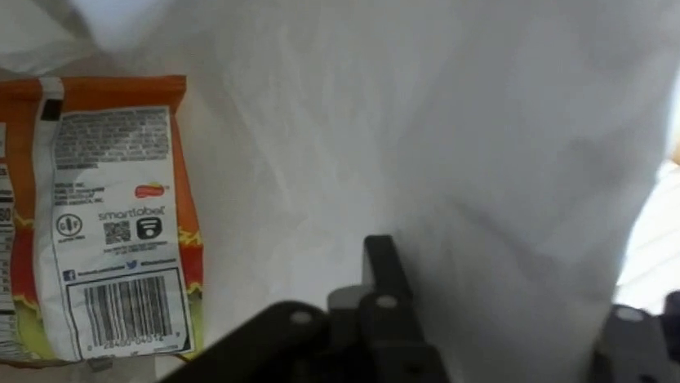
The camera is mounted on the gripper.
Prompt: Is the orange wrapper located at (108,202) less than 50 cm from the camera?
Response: yes

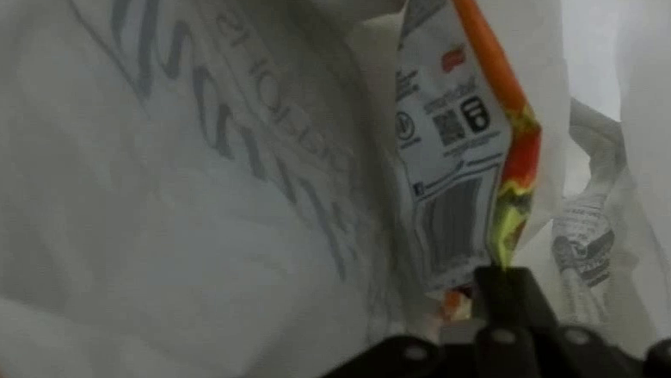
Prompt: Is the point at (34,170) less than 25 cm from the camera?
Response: yes

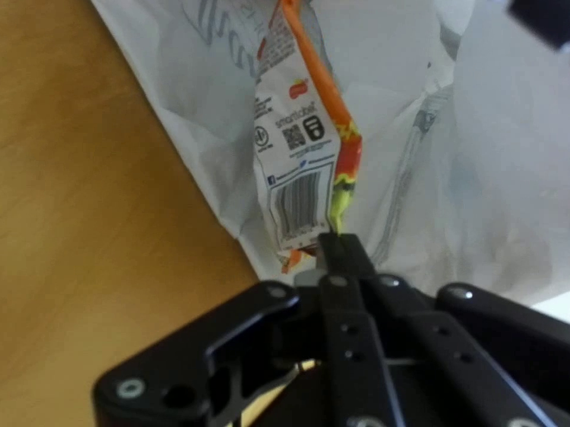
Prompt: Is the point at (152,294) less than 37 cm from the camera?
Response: yes

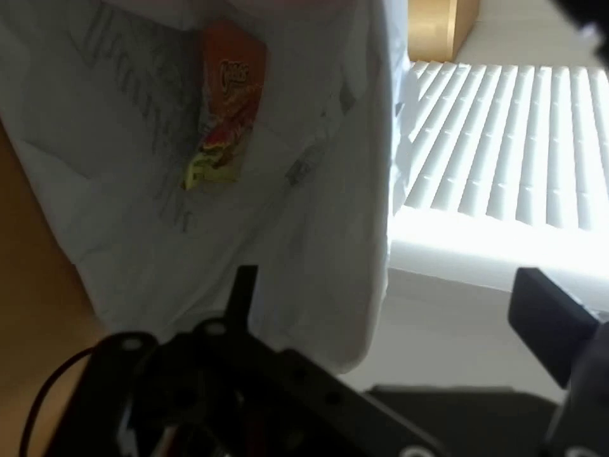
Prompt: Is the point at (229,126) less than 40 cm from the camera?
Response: yes

